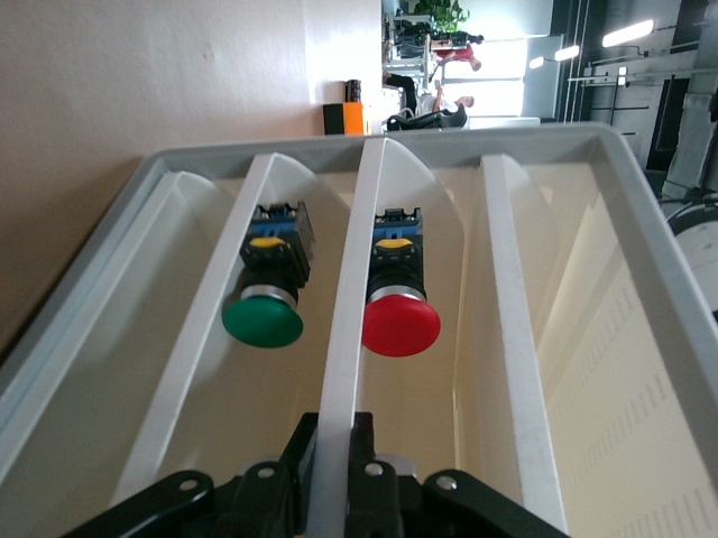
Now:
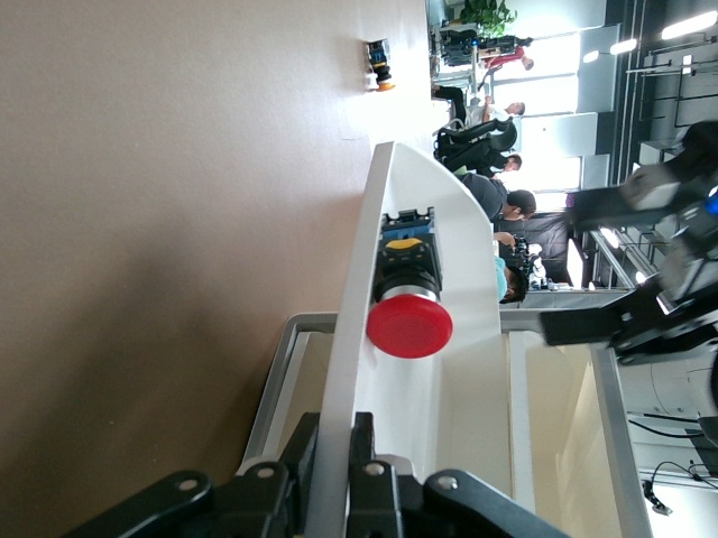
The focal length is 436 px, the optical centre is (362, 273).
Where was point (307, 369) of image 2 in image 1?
[173, 220]
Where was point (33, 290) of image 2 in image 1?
out of view
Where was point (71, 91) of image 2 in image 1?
out of view
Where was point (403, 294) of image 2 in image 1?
moved
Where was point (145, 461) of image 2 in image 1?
out of view
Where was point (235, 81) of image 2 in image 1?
out of view
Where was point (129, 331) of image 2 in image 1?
out of view
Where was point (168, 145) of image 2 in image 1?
out of view
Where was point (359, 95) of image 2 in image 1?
out of view
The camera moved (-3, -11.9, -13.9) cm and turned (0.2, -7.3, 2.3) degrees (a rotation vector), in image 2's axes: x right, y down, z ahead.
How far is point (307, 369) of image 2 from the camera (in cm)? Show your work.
In image 1: (173, 220)
Lens distortion: small
Corrected for the turn = (173, 220) rotated by (-0.2, 7.3, -2.3) degrees = (234, 230)
Parallax in y = 230 - 369 = -139 px
Pixels from centre = 230 - 273 = -43 px
Depth = (focal length * move down - pixels from centre * move ahead) / parallax = (436 * (-11.9) - (-43) * (-13.9)) / (-139) = (-5188.4 - 597.7) / (-139) = -5786.1 / (-139) = 41.6 cm
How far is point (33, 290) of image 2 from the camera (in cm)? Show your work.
In image 1: out of view, so can't triangulate
Depth: about 19.5 cm
